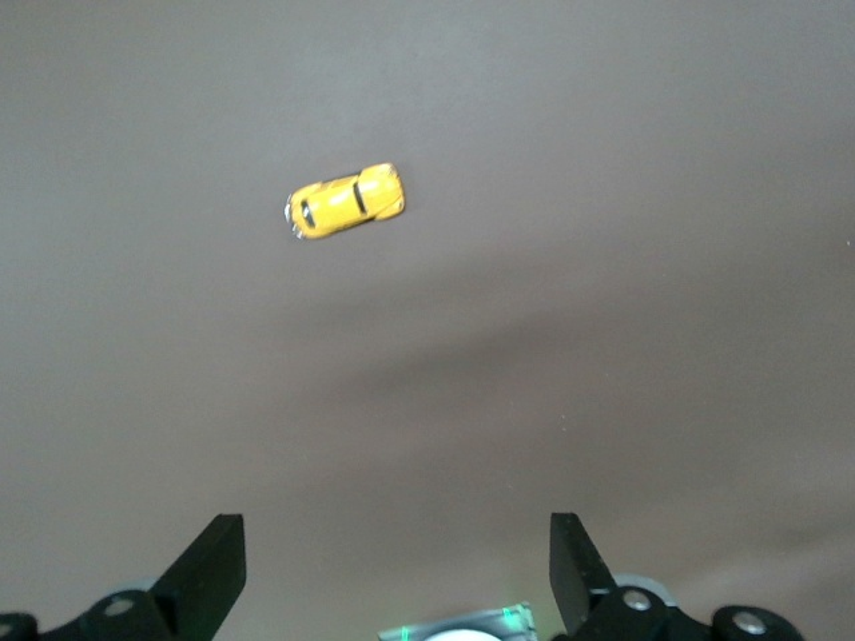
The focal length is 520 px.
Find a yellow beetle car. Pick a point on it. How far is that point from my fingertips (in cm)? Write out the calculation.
Where the fingertips would meet: pixel (399, 522), depth ≈ 16.4 cm
Yellow beetle car: pixel (327, 207), depth ≈ 46.8 cm
Forward = object depth - fingertip depth = 46.8 - 16.4 = 30.4 cm
Right of the fingertips ≈ -8.3 cm
Down from the fingertips ≈ -17.0 cm
Total distance = √(forward² + right² + down²) = √(30.4² + (-8.3)² + (-17.0)²) = 35.8 cm
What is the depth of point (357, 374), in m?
0.547
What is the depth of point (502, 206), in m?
0.501
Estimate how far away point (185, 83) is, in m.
0.461
